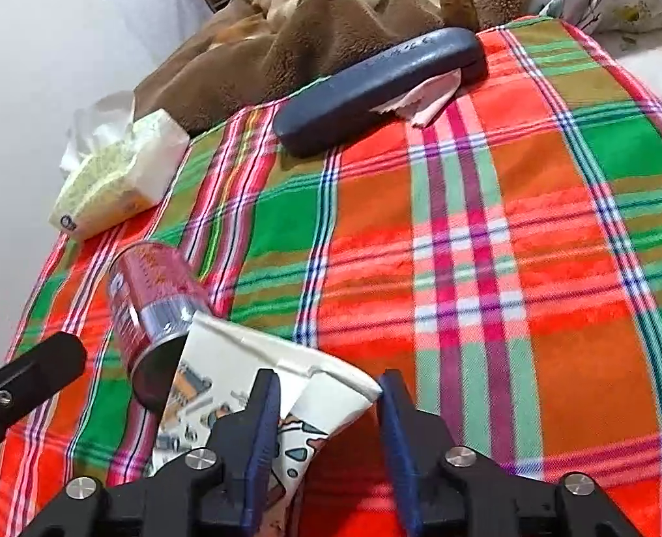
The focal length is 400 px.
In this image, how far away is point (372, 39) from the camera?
1.206 feet

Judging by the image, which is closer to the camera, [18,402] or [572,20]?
[18,402]

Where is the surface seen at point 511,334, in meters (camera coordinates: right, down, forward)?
(0.064, 0.023, 0.131)

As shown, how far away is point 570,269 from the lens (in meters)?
0.134

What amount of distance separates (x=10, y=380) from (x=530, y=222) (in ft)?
0.667

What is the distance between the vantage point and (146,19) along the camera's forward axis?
1460 millimetres

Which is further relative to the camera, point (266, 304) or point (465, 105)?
point (465, 105)

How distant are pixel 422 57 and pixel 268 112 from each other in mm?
146

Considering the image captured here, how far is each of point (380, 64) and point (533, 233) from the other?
152 mm

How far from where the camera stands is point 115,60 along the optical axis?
1308mm

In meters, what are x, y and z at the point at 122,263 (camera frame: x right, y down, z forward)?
(-0.105, -0.003, 0.184)

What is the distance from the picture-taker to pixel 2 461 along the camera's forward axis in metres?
0.226

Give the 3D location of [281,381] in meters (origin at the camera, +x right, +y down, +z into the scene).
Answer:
(-0.015, 0.034, 0.117)

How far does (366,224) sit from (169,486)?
0.151 m

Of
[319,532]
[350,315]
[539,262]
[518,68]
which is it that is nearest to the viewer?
[319,532]

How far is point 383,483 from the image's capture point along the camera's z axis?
12.0cm

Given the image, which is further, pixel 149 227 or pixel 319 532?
pixel 149 227

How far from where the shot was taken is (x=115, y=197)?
30.2cm

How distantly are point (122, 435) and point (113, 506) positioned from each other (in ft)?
0.481

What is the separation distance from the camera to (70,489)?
60 millimetres

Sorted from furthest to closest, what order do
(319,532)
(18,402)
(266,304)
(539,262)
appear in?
(266,304) → (539,262) → (319,532) → (18,402)

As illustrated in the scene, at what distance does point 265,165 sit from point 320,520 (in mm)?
219

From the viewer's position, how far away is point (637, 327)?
10.9cm
